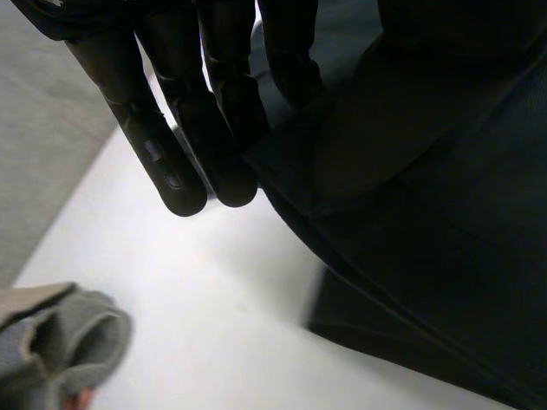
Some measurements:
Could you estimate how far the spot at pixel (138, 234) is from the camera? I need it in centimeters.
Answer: 37.5 cm
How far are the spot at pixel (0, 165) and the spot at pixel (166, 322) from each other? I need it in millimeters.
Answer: 467 mm
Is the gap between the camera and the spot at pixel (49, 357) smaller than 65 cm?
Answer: yes
